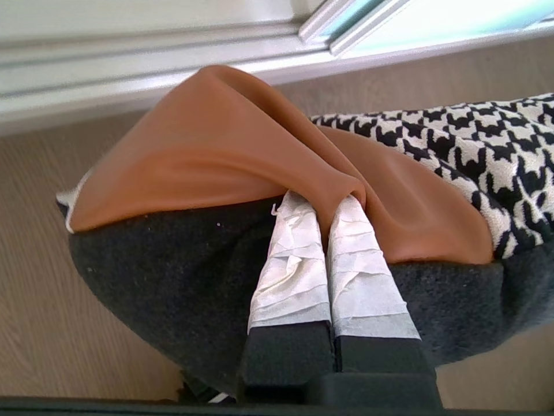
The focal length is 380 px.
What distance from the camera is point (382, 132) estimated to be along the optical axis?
8.09 inches

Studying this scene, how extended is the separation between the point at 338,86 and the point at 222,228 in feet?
2.899

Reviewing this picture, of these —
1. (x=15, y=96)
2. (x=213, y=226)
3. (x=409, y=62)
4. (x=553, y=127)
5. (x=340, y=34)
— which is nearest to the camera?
(x=213, y=226)

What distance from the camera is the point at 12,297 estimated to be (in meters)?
0.557

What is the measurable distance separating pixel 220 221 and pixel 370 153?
71mm

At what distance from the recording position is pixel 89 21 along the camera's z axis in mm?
605

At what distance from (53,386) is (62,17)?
0.561m

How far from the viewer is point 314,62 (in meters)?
0.811

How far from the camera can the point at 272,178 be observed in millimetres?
120

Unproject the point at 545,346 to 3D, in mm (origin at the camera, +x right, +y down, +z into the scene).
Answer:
(863, 447, 1192)

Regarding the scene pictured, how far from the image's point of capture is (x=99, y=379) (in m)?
0.597

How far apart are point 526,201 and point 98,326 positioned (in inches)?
24.72

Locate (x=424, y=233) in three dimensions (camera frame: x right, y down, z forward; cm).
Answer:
(5.2, 0.9, 13.3)

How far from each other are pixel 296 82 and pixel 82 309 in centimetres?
63.8

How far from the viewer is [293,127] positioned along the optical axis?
5.49 inches

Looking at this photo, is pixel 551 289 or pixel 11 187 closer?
pixel 551 289

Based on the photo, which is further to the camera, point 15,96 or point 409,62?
point 409,62

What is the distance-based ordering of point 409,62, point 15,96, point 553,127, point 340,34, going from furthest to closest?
1. point 409,62
2. point 340,34
3. point 15,96
4. point 553,127

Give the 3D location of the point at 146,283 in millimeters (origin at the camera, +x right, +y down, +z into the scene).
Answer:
(-44, 25, 127)

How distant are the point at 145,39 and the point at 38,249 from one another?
1.261 feet

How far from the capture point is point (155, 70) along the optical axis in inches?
25.81

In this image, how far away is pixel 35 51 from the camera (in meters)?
0.561

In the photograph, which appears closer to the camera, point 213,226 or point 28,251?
point 213,226
